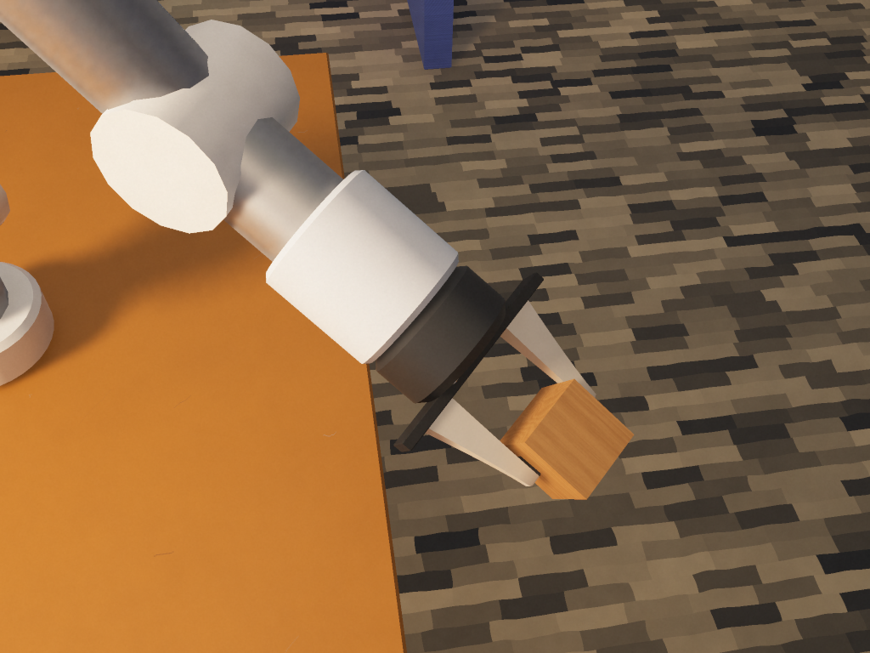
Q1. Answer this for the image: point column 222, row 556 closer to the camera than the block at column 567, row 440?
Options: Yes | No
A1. No

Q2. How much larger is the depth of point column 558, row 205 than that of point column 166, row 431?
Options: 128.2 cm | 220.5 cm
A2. 128.2 cm

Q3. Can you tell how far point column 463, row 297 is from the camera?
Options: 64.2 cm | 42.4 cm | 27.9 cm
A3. 42.4 cm

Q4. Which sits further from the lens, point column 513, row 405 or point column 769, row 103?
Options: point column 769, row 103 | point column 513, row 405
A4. point column 769, row 103

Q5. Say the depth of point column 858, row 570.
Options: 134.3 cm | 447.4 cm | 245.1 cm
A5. 134.3 cm

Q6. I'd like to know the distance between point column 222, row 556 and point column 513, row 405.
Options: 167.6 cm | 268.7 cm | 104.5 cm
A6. 104.5 cm

